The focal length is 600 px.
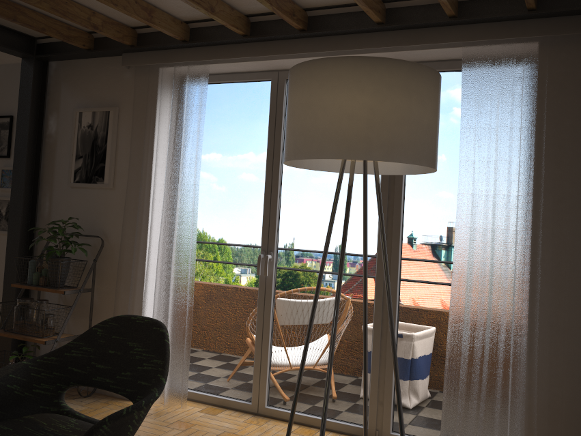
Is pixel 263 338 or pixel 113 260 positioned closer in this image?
pixel 263 338

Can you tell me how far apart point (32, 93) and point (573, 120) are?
3632mm

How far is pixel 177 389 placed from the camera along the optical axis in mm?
3917

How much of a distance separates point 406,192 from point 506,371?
3.69 ft

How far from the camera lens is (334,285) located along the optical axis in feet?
12.3

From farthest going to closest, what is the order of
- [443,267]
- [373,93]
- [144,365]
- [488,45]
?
[443,267]
[488,45]
[144,365]
[373,93]

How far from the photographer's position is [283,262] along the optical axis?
12.9 feet

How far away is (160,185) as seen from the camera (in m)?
4.04

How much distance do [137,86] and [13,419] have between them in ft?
8.10

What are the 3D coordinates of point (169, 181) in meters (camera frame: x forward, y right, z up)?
(3.97, -0.79, 0.24)

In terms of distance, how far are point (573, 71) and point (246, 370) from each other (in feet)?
8.68

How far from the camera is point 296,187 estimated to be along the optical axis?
3.90 m

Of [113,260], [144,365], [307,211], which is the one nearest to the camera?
[144,365]

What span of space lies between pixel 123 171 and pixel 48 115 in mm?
878

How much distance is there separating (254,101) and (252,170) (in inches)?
18.4

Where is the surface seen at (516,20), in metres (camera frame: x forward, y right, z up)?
(3.01, 1.15, 1.01)

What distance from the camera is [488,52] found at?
312cm

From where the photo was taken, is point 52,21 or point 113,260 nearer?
point 52,21

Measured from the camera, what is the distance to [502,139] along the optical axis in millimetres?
3058

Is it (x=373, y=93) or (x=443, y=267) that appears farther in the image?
(x=443, y=267)

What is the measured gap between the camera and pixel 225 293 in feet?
13.5

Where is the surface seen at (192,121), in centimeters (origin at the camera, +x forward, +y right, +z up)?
(395, -64, 64)

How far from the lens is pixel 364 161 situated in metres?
1.85
